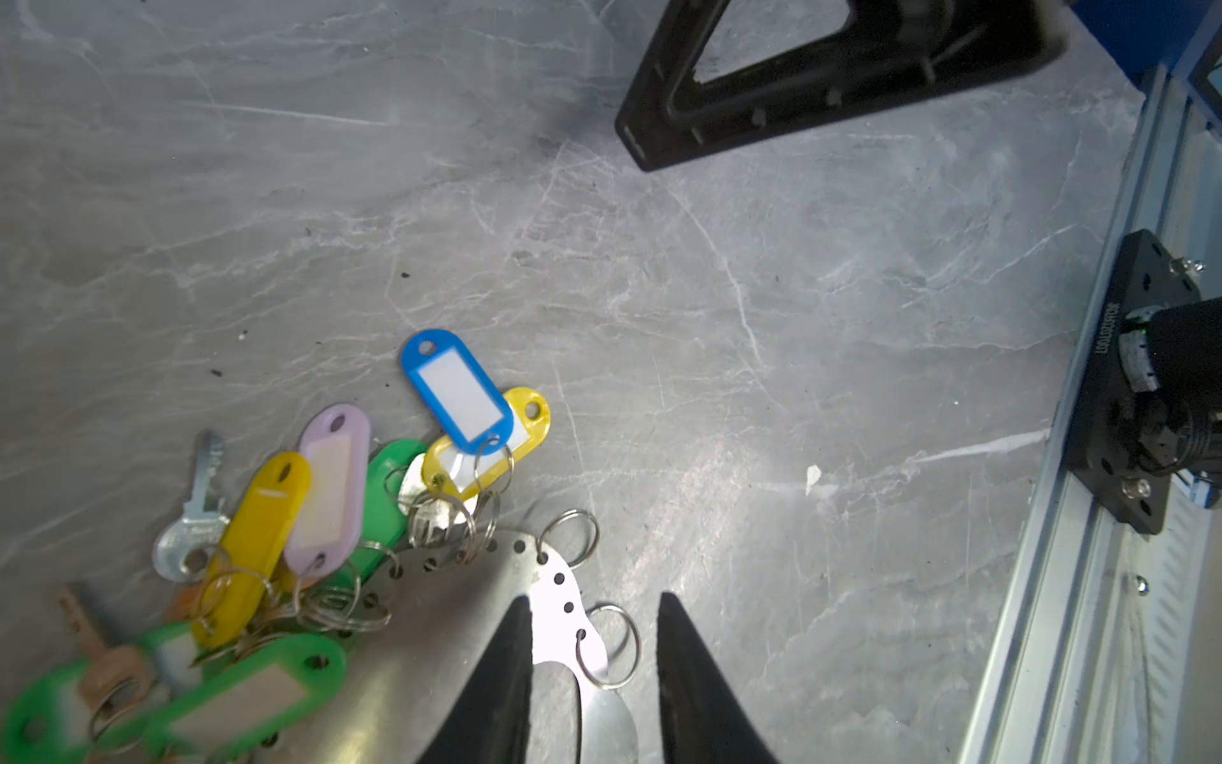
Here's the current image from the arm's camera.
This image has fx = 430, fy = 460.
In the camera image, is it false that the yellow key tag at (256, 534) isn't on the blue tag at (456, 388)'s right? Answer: no
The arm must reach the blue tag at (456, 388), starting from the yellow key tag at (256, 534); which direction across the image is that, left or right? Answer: right
